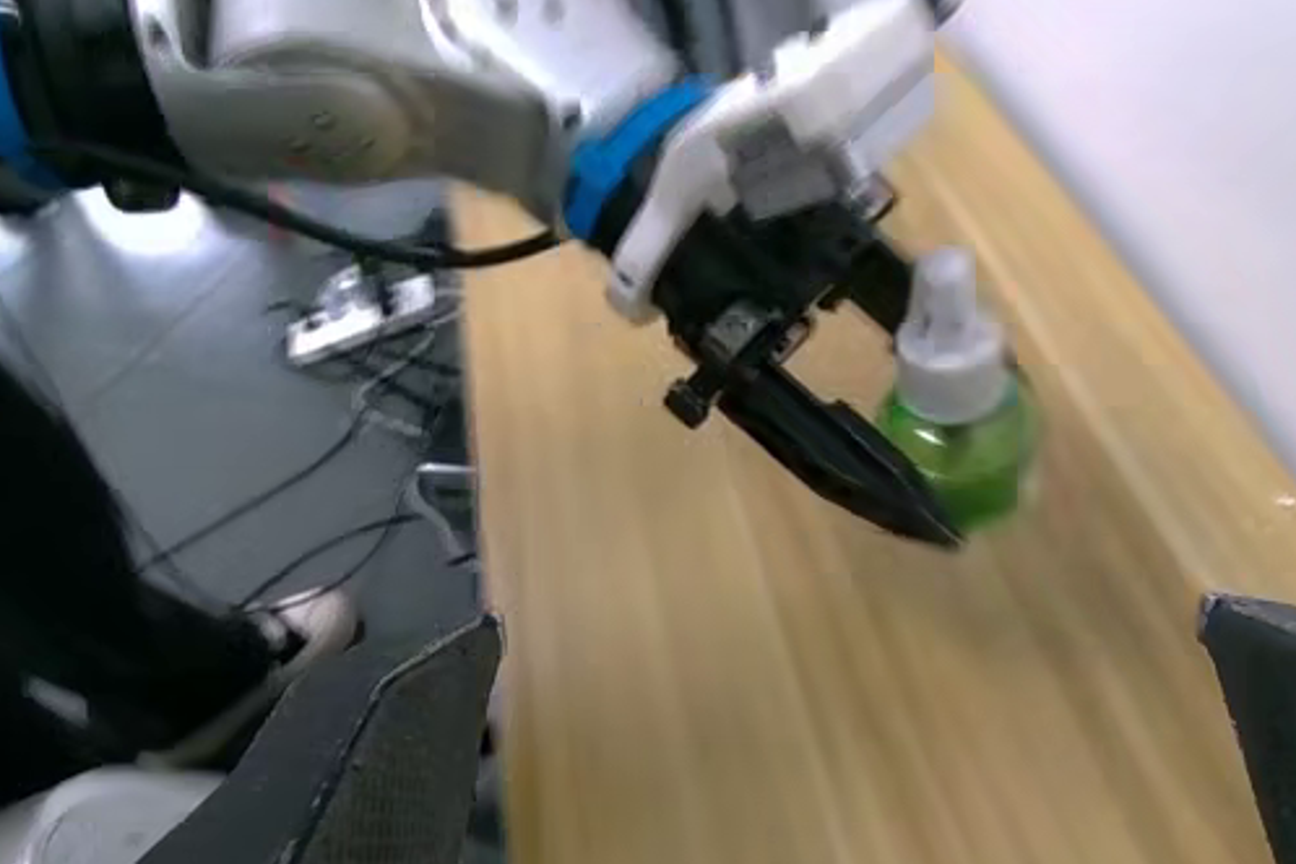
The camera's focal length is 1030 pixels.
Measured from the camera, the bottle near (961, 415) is 293mm away.
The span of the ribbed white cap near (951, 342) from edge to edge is 29mm.
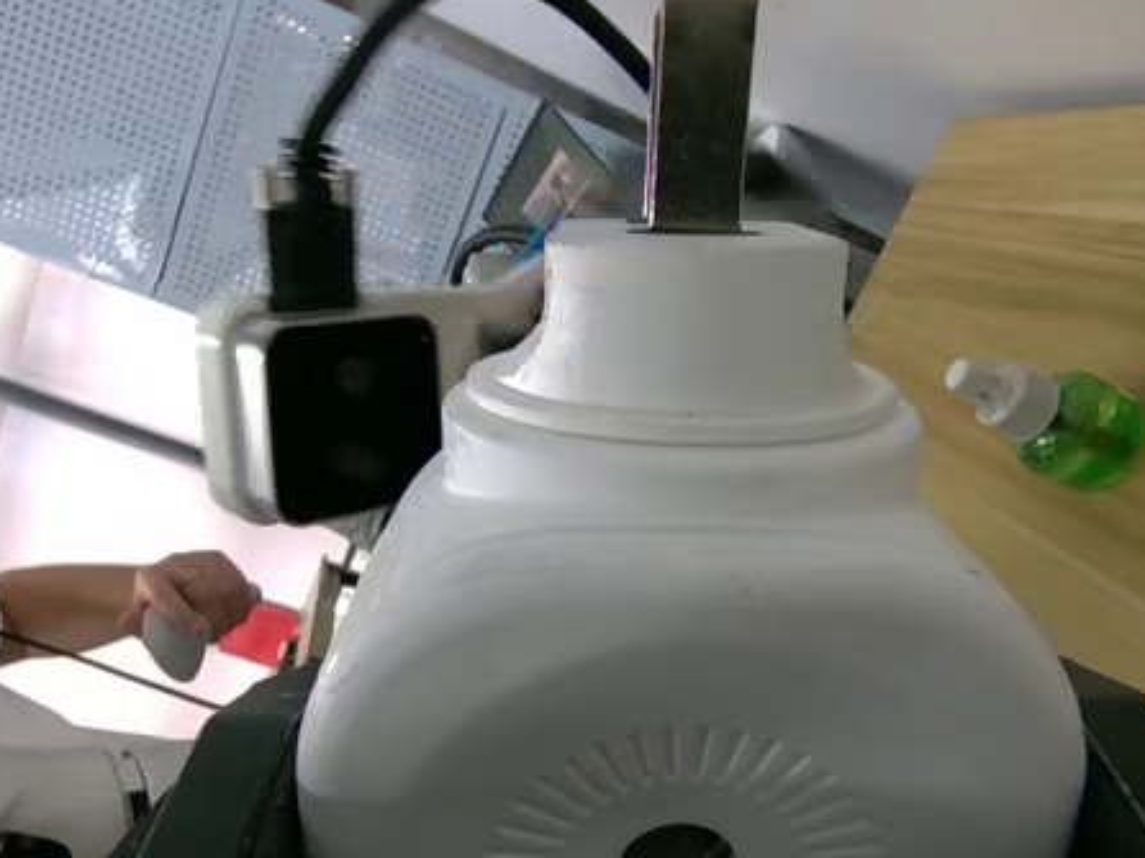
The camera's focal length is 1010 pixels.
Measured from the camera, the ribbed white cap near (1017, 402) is 390mm away.
